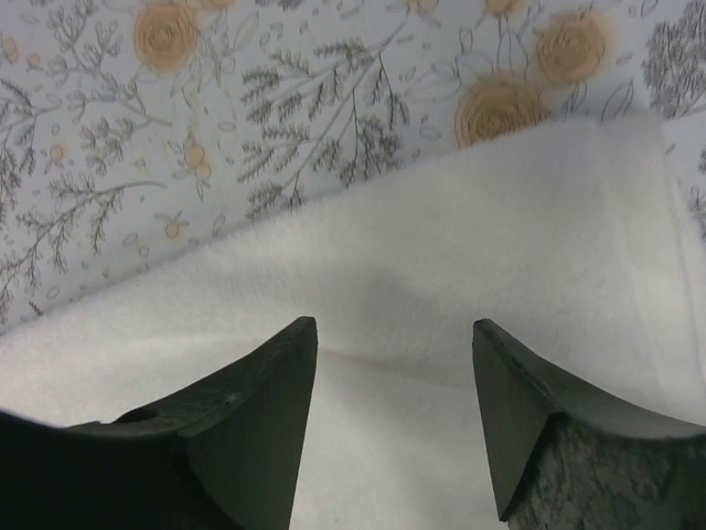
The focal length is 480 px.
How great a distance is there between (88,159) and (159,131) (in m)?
0.05

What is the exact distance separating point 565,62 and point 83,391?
31.0 centimetres

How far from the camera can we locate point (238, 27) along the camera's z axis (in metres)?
0.25

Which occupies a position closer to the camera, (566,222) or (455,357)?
(566,222)

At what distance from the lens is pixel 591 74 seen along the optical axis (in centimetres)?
19.3

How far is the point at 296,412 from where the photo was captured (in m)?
0.12

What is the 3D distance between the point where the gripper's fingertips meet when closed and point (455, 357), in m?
0.08

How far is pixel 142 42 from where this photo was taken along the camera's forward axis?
268 mm

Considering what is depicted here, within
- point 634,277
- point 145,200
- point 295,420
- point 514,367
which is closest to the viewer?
point 514,367

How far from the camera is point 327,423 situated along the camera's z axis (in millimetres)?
243

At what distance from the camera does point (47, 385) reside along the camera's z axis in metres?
0.30

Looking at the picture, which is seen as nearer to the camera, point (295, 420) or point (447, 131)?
point (295, 420)

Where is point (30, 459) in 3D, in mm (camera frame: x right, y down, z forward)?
(-26, 16, 41)

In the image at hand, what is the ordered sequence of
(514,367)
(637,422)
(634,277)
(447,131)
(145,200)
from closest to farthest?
(637,422) → (514,367) → (634,277) → (447,131) → (145,200)

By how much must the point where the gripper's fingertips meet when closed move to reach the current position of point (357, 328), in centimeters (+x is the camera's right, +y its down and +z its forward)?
(-1.0, 1.1, 8.0)

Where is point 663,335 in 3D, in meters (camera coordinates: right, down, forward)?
(0.131, 0.030, 0.189)

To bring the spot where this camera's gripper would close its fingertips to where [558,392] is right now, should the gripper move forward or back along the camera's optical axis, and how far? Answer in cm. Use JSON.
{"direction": "back", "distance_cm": 6.6}

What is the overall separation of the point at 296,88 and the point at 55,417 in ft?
0.79

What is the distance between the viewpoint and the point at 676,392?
0.620 ft

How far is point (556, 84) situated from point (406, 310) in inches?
4.67

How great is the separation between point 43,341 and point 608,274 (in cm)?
31.1

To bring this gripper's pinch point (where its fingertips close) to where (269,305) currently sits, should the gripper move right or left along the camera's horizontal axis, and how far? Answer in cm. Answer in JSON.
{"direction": "left", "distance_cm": 5.4}

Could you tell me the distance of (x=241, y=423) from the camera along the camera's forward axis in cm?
8.0

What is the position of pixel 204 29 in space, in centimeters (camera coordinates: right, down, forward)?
(-7.6, -12.2, 25.5)

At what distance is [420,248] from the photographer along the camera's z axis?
0.708ft

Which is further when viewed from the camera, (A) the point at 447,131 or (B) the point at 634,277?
(A) the point at 447,131

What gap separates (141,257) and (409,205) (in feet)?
0.52
